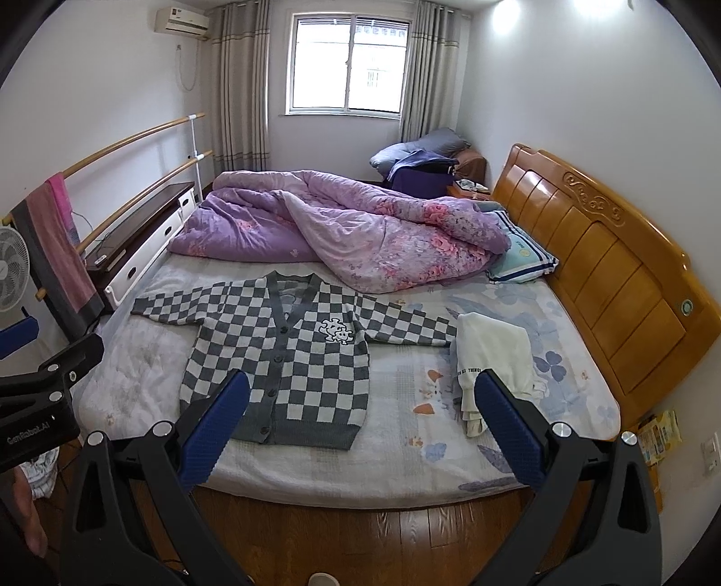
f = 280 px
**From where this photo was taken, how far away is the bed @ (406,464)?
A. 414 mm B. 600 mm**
B

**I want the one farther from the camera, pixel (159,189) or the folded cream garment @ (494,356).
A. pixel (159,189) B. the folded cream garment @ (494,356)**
A

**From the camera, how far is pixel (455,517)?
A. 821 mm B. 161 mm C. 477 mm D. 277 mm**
A

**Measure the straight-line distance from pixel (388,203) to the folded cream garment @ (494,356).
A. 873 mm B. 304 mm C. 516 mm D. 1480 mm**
A

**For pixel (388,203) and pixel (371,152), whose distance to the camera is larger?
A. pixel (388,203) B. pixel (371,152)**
B

